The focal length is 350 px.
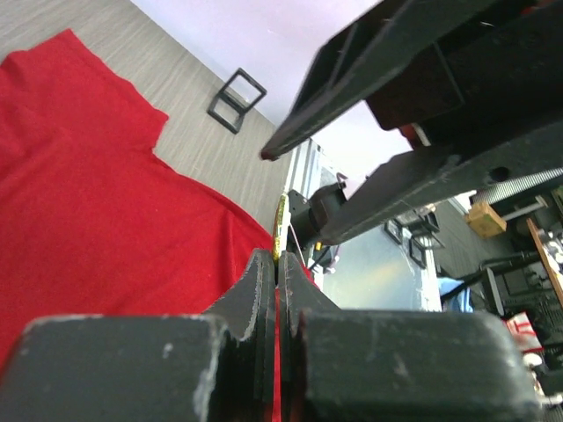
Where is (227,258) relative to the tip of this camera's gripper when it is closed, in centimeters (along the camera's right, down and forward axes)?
(-7.7, 5.0, 36.0)

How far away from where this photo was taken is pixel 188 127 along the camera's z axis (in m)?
0.591

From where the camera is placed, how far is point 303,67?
72.4 cm

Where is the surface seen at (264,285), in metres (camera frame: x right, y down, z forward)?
(-0.005, 0.021, 0.102)

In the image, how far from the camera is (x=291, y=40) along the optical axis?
0.688m

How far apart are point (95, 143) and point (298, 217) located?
343mm

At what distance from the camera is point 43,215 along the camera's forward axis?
0.375 meters

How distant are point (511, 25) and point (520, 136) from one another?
4.2cm

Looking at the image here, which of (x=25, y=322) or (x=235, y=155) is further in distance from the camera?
(x=235, y=155)

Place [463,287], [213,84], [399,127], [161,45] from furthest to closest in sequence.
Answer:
1. [463,287]
2. [213,84]
3. [161,45]
4. [399,127]

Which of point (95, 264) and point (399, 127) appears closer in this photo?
point (399, 127)

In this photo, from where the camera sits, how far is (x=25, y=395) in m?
0.030

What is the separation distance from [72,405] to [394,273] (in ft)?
2.925

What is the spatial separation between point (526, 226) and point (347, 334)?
483.4 centimetres

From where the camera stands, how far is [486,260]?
396.2 cm

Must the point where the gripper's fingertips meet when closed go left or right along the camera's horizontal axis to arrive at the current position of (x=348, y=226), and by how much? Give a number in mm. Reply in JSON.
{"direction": "right", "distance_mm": 34}

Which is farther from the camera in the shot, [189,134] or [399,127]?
[189,134]

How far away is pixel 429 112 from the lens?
0.170 m

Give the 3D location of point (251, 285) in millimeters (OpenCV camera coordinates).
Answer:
(-9, 21, 100)

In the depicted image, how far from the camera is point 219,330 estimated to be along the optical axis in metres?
0.039

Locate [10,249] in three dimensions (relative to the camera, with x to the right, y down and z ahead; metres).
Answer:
(-0.271, 0.036, 0.341)

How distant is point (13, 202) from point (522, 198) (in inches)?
186.94

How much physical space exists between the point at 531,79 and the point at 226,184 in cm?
50.0

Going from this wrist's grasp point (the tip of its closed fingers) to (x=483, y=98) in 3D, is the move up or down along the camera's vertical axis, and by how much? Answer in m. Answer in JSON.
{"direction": "up", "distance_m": 0.069}

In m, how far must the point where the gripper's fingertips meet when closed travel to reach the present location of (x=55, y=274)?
0.318

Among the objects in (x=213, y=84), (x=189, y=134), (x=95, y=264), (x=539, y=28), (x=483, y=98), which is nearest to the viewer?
(x=539, y=28)

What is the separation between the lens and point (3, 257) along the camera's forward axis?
33.4 centimetres
